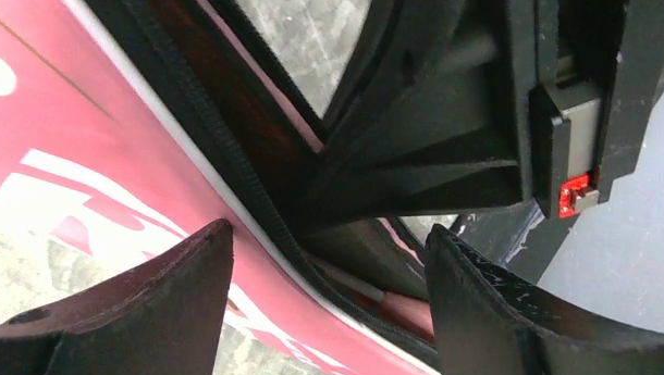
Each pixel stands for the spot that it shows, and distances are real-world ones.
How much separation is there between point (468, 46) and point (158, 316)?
84 millimetres

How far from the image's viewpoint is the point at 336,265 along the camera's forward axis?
7.86 inches

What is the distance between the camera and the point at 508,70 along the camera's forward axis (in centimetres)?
10.2

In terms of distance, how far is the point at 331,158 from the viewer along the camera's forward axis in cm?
13.8

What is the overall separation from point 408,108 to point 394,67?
1.6 centimetres

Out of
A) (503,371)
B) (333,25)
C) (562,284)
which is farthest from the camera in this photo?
(562,284)

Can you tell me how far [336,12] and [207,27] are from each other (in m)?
0.198

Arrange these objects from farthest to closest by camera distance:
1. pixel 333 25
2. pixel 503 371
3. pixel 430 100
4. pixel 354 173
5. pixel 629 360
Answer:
pixel 333 25 > pixel 354 173 > pixel 430 100 > pixel 503 371 > pixel 629 360

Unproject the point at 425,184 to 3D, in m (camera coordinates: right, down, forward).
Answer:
(0.030, -0.001, 0.152)

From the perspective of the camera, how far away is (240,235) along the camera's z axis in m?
0.150

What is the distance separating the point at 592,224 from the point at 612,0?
1.424 ft

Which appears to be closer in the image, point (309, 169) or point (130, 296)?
point (130, 296)

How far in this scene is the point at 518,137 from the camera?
11.8 cm

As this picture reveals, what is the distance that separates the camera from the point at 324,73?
0.306 metres

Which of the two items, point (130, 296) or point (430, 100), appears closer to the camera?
point (130, 296)

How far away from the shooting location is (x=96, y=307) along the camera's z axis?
0.271 ft

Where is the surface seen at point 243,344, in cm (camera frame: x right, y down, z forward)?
(-6.0, 10.6, 32.4)

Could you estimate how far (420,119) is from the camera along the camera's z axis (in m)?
0.129

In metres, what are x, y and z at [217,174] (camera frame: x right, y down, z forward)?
(-0.032, -0.004, 0.131)

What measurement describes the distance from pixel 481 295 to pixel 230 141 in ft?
0.240

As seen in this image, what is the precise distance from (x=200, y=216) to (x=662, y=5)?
141 mm

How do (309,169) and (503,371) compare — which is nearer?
(503,371)

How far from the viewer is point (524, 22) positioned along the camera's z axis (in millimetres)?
90
